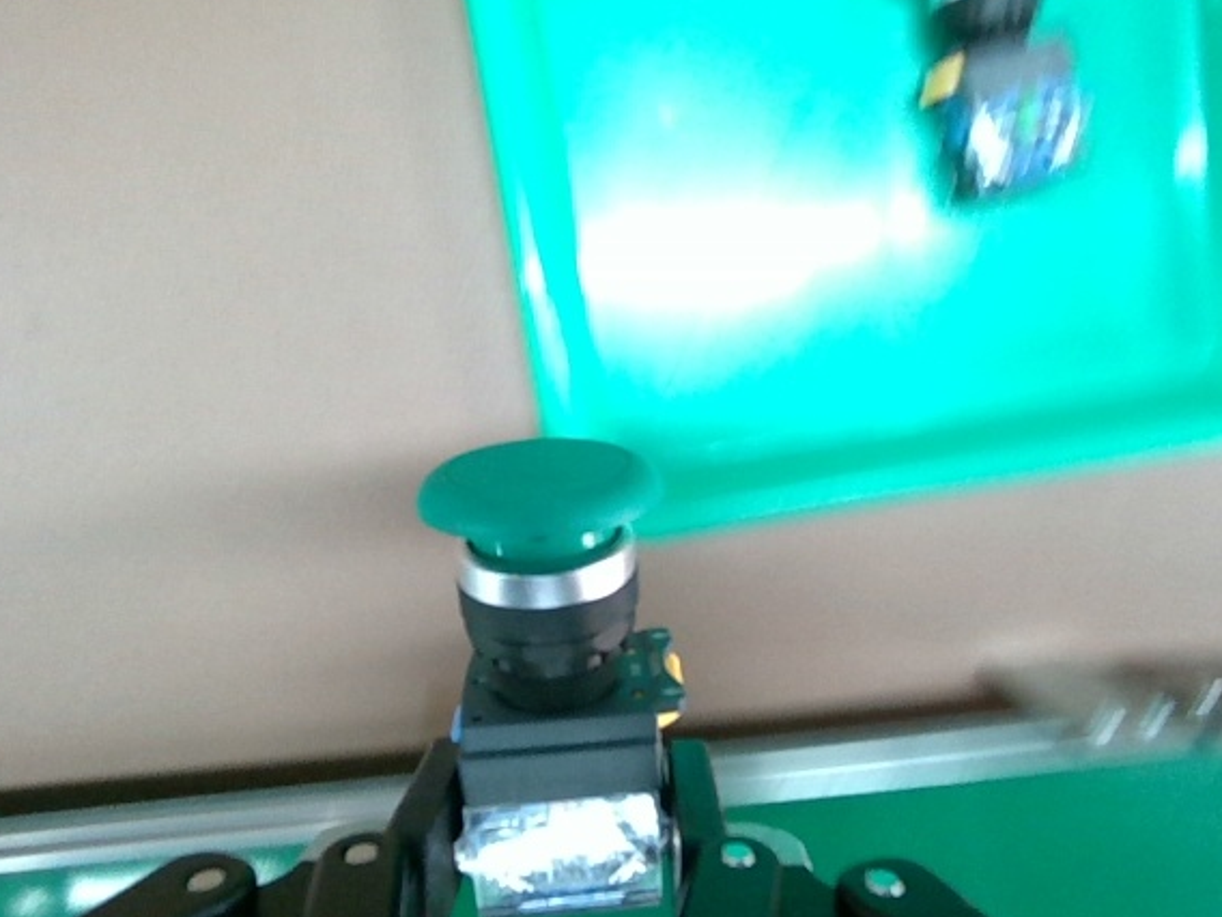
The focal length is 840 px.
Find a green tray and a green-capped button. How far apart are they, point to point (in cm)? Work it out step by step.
Green tray: at (764, 300), depth ≈ 28.3 cm
Green-capped button: at (541, 504), depth ≈ 12.7 cm
Difference across the image ≈ 8.9 cm
Depth difference = 28.3 - 12.7 = 15.6 cm
Total distance = sqrt(difference across the image^2 + depth difference^2) = sqrt(8.9^2 + 15.6^2) = 18.0 cm
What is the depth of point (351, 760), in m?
0.305
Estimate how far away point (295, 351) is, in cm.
28.3
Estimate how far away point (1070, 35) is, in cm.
27.2
